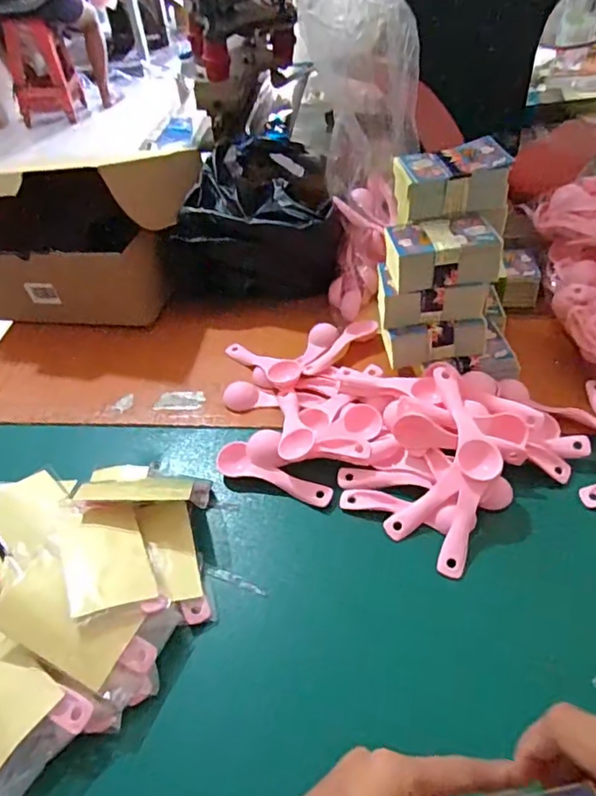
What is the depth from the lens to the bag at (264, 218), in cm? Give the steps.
Edges: (163, 237), (343, 237)
Physical size across the view ≈ 23.7 cm
Apparent size = 343 − 163 = 180 px
Focal length ≈ 550 px
Depth = focal length × physical size ÷ apparent size = 550 × 23.7 ÷ 180 = 72.4 cm
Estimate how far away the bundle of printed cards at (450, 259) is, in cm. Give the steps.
Edges: (385, 261), (503, 247)
Physical size across the view ≈ 11.0 cm
Apparent size = √((503 − 385)² + (261 − 247)²) = 119 px
Depth = focal length × physical size ÷ apparent size = 550 × 11.0 ÷ 119 = 50.8 cm
